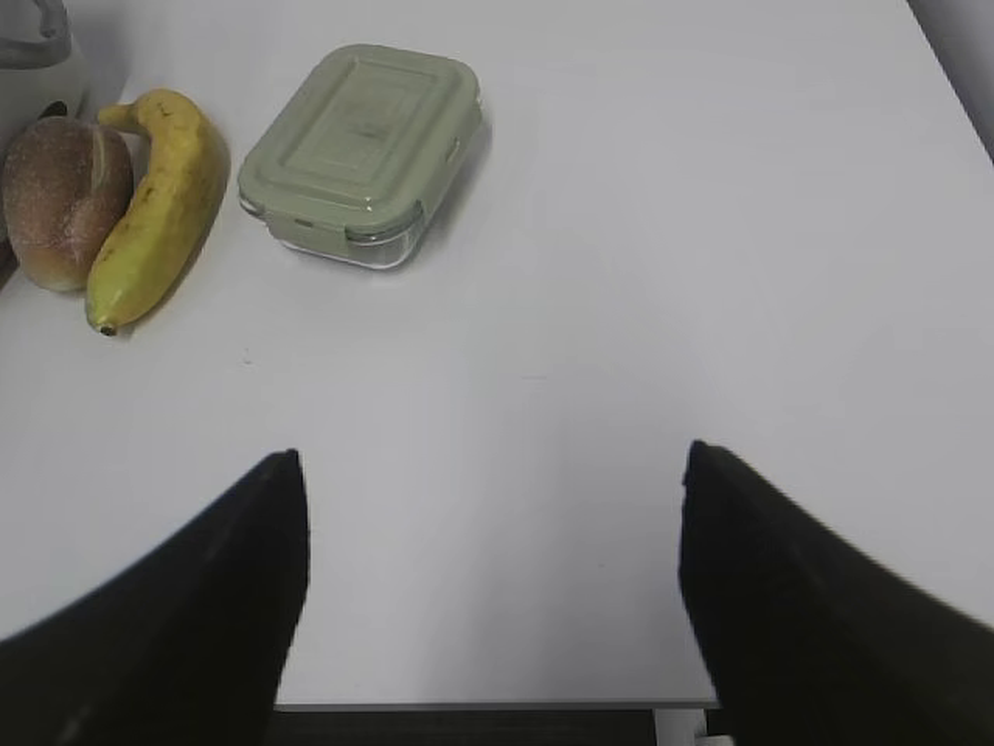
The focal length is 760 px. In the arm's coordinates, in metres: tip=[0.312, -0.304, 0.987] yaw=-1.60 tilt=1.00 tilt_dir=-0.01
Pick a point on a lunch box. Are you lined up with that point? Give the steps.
Lunch box: pixel (361, 153)
Going straight down, the gripper lands at: (500, 709)
Error right in the picture ≈ -0.068 m
Error up in the picture ≈ 0.261 m
Picture right, in the arm's axes = (cos(yaw), sin(yaw)) = (cos(-1.60), sin(-1.60)) = (-0.029, -1.000)
Picture up, in the arm's axes = (-sin(yaw), cos(yaw)) = (1.000, -0.029)
Move = error right × picture right + error up × picture up = -0.068 × (-0.029, -1.000) + 0.261 × (1.000, -0.029) = (0.263, 0.060) m
New position = tip + move = (0.312, -0.304) + (0.263, 0.060) = (0.575, -0.244) m
Length of the move = √(0.263² + 0.060²) = 0.270 m
Lined up (within 0.02 m)? 0.270 ≥ 0.02, so no
